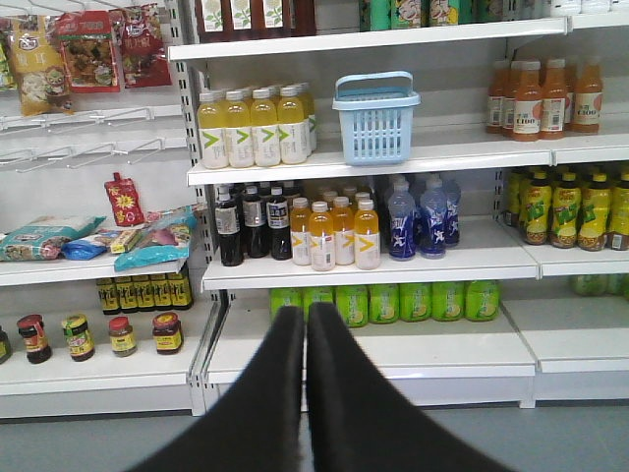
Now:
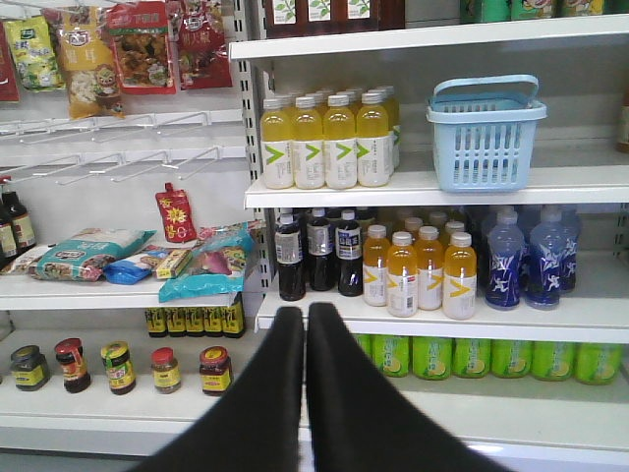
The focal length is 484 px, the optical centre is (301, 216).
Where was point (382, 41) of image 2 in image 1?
[293, 46]
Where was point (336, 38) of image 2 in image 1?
[259, 43]
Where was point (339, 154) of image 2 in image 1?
[264, 138]
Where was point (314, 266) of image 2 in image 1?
[250, 237]
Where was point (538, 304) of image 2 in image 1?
[429, 254]
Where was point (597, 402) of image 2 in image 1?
[481, 333]
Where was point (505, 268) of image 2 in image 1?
[401, 227]
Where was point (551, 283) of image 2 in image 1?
[437, 237]
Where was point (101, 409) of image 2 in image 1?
[64, 373]
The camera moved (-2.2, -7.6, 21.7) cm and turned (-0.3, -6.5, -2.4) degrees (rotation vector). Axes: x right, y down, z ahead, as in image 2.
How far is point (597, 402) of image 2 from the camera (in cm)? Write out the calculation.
Same point in image 1: (481, 333)
Lens distortion: small
Corrected for the turn = (481, 333) rotated by (0.3, 6.5, 2.4) degrees = (541, 345)
Parallax in y = 345 - 402 = -57 px
Pixels from centre = 345 - 216 = 129 px
Depth = (focal length * move down - pixels from centre * move ahead) / parallax = (484 * (-7.6) - 129 * 21.7) / (-57) = (-3678.4 - 2799.3) / (-57) = -6477.7 / (-57) = 113.6 cm
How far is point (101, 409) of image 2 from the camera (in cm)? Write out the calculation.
Same point in image 1: (64, 373)
Lens distortion: small
Corrected for the turn = (64, 373) rotated by (0.3, 6.5, 2.4) degrees = (123, 354)
Parallax in y = 354 - 409 = -55 px
Pixels from centre = 354 - 216 = 138 px
Depth = (focal length * move down - pixels from centre * move ahead) / parallax = (484 * (-7.6) - 138 * 21.7) / (-55) = (-3678.4 - 2994.6) / (-55) = -6673 / (-55) = 121.3 cm
